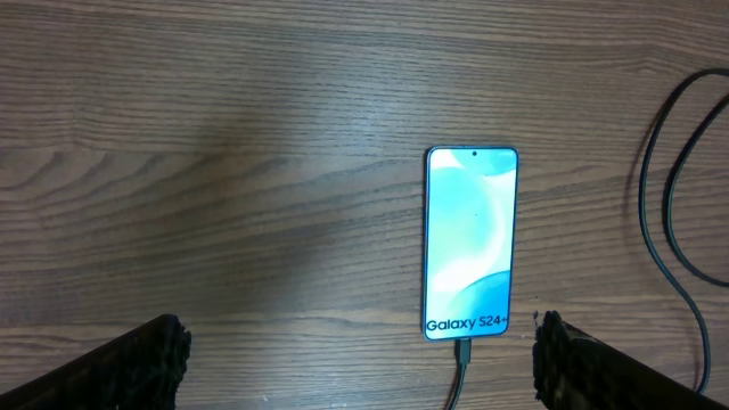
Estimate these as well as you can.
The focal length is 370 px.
**Tell me how long the whole phone is, end to end. Report lengths in millimetres. A rough figure will do. Tell me briefly.**
157 mm, roughly.

**the whole phone broader than 100 mm**
No

**Please tell me the depth of the whole phone as seen from the camera. Report lengths in millimetres. A rough figure will do. Tell me briefly.**
Roughly 296 mm from the viewpoint.

